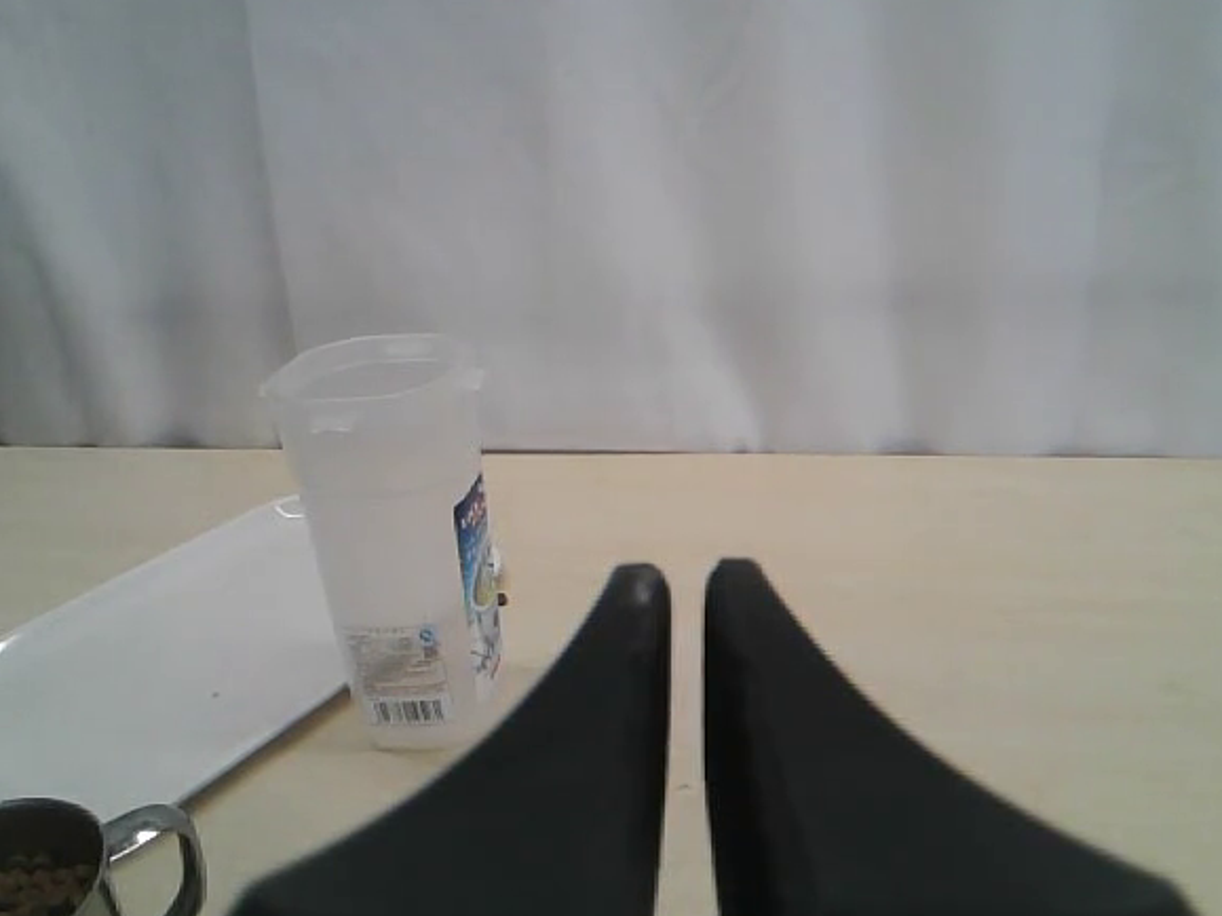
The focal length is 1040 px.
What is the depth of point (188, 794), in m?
0.429
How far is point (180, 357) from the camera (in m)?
0.767
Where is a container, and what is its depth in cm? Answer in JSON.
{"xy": [391, 528], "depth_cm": 40.2}
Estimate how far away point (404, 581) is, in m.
0.412
